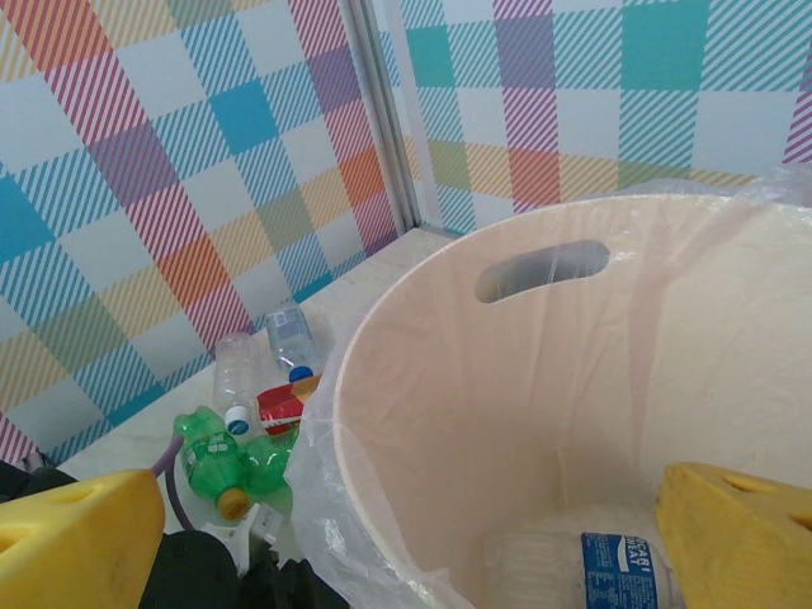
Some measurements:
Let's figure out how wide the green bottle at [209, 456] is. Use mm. 61 millimetres.
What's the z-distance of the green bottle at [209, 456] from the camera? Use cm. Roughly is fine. 53 centimetres.
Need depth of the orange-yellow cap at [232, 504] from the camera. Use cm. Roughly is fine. 50 centimetres.
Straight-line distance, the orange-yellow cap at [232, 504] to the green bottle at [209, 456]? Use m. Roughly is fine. 0.06 metres.
